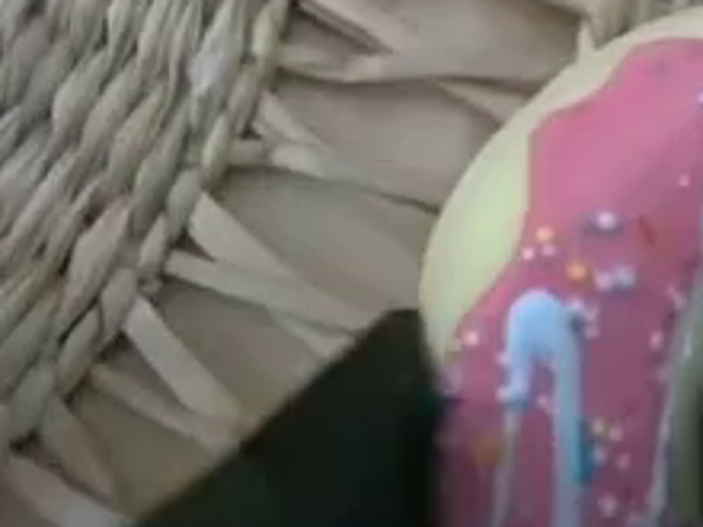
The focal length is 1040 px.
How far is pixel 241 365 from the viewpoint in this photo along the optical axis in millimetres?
129

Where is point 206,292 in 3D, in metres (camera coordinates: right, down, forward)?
(-0.017, 0.003, 0.130)

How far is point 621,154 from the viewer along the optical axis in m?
0.085

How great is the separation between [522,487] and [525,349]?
12mm

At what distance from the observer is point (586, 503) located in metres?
0.087

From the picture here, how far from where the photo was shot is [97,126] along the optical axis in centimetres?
13.0

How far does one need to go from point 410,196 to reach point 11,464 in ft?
0.187

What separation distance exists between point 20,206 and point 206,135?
0.024 metres

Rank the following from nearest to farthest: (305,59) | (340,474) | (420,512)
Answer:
(340,474)
(420,512)
(305,59)

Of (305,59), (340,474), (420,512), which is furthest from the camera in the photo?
(305,59)

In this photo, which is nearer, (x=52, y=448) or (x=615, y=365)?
(x=615, y=365)

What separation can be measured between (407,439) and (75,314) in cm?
6.1

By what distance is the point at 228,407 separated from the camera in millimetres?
129

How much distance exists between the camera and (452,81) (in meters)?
0.129

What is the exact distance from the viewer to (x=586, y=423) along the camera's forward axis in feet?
0.279

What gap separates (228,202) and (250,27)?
0.87 inches

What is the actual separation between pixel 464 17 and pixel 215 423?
0.059 meters

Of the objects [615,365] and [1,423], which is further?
[1,423]

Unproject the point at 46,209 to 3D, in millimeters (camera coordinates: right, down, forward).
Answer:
(-36, -7, 130)

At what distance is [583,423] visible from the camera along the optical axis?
85 mm

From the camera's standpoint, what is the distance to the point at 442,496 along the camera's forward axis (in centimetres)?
8.9

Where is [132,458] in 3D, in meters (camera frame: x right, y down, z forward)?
(-0.026, 0.023, 0.130)

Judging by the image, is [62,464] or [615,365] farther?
[62,464]
